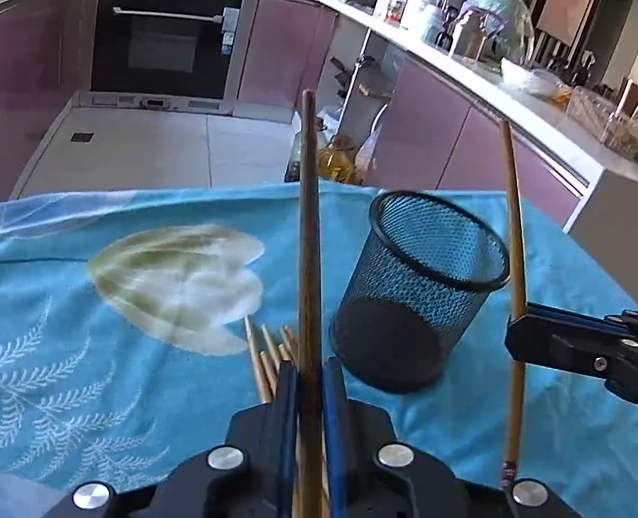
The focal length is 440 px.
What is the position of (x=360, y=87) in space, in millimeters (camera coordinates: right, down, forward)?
(171, -703, 1687)

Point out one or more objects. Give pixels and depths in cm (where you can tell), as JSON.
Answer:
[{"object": "oven", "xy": [167, 41], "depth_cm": 199.2}, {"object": "dark brown chopstick", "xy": [307, 243]}, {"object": "black mesh basket", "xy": [418, 291]}]

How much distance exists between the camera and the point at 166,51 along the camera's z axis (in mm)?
2027

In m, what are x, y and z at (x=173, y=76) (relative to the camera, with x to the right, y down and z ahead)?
(-0.786, -0.997, 2.139)

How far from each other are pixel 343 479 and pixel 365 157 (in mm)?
1670

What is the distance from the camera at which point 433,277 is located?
0.686ft

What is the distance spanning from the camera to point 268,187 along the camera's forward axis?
0.397 metres

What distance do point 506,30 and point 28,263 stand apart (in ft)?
5.617

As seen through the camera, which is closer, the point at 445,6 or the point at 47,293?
the point at 47,293

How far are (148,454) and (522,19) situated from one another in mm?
1827

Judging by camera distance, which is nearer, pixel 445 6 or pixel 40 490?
pixel 40 490

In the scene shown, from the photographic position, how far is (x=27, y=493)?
0.150 meters

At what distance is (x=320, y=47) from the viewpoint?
210.8cm

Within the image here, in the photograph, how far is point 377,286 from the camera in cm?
24.0

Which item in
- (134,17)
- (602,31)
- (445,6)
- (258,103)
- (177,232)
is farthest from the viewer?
(602,31)

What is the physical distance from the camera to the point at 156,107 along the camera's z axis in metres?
2.216

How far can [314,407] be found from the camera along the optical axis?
0.381 ft

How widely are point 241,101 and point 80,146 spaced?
3.137ft
